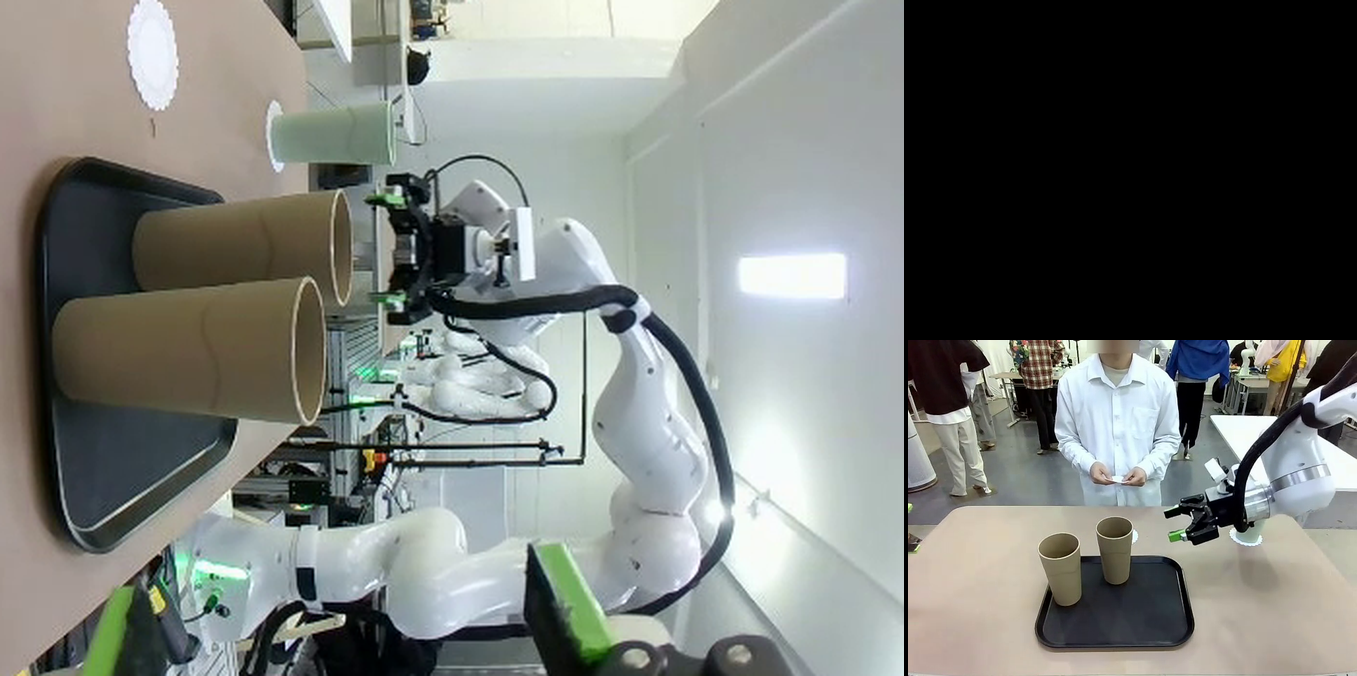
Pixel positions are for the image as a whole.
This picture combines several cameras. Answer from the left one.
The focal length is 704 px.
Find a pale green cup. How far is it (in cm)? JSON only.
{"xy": [334, 132], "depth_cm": 89.2}
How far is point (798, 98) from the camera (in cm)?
260.5
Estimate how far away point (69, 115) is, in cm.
41.9
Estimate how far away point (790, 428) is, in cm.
266.7
